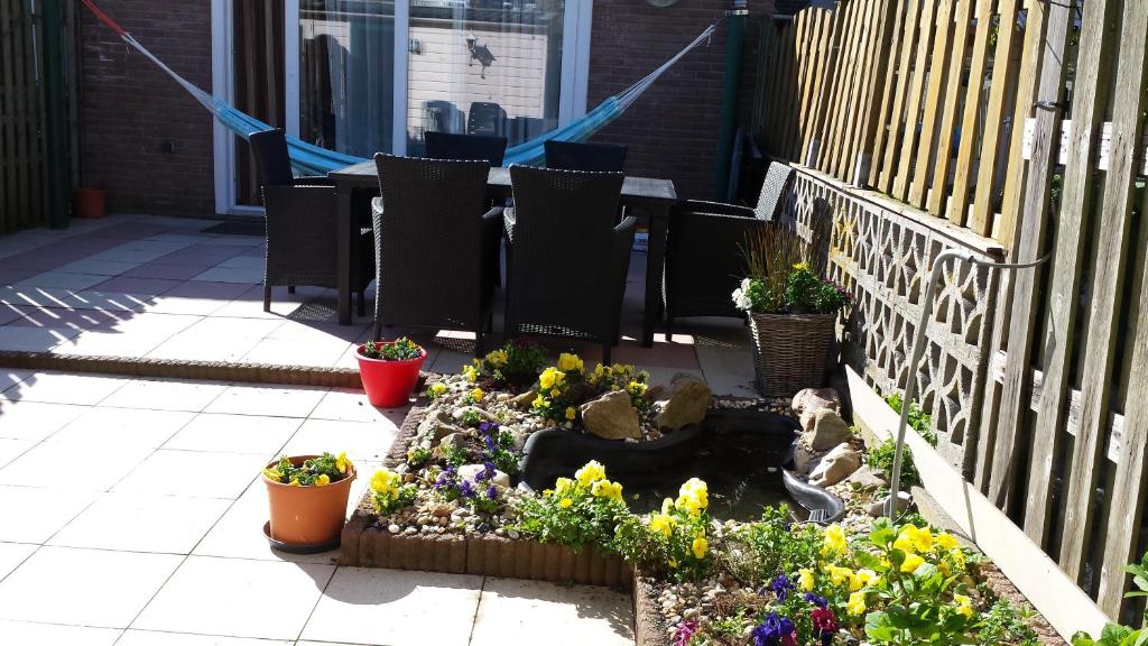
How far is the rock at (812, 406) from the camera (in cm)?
418.4
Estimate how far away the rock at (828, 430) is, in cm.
382.4
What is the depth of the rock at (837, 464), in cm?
352.7
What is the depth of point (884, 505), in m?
3.230
